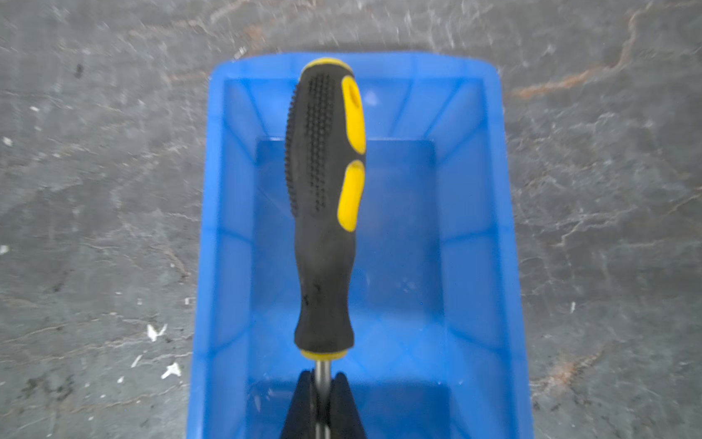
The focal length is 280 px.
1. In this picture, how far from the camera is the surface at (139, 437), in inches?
~5.8 inches.
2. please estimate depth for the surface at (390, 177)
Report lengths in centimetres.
~17.9 centimetres.
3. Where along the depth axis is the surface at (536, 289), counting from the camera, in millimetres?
~180 millimetres.
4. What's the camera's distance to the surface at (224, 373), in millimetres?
~121 millimetres.
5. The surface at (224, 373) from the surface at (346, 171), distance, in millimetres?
~106 millimetres.
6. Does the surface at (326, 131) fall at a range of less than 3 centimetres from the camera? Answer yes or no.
No.
